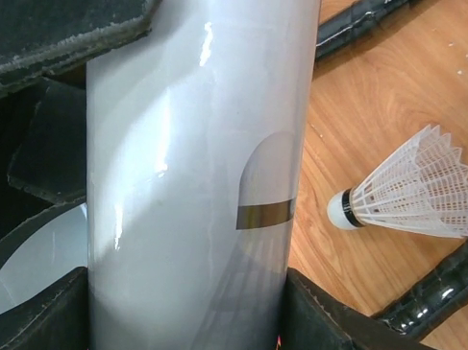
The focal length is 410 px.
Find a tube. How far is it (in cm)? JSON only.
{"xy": [198, 93], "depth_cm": 9.4}
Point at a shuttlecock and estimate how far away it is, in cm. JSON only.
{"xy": [416, 192], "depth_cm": 22.0}
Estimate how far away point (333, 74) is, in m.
0.289
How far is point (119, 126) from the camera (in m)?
0.101
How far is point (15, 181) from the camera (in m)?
0.173
